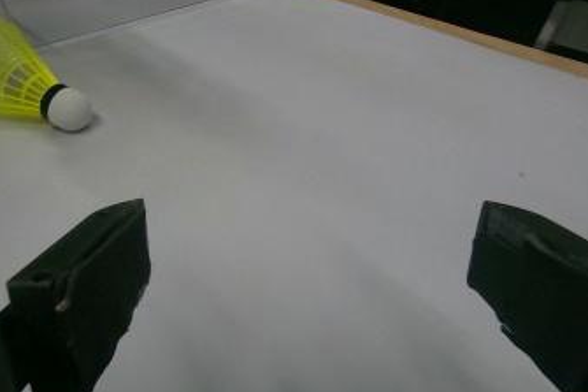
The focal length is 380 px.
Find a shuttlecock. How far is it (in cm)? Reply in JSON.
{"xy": [4, 71], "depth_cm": 23.4}
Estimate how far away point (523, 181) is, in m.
0.23
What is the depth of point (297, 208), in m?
0.21
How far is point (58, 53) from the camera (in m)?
0.33
